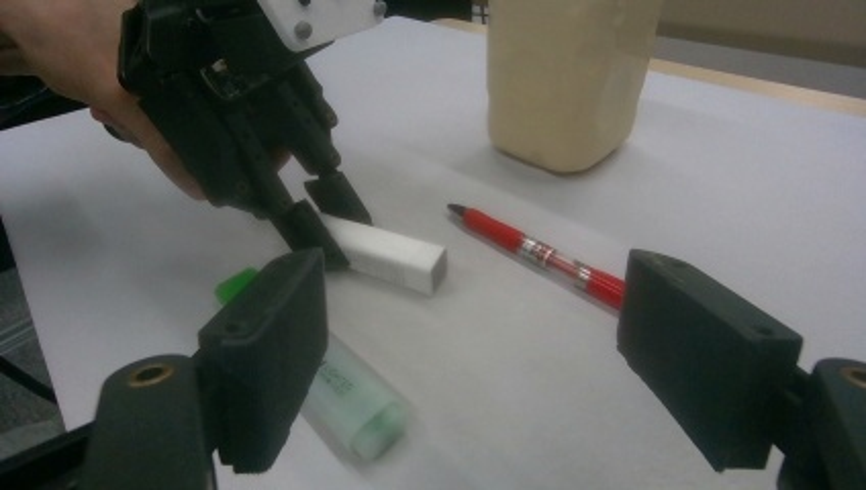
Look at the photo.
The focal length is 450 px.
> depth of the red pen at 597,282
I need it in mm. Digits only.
211
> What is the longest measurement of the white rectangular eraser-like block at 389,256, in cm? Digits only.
5.9
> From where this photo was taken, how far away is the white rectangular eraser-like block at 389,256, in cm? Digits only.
22.1
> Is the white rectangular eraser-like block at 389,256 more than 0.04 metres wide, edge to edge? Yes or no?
no
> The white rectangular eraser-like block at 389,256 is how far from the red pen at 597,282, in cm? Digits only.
10.1
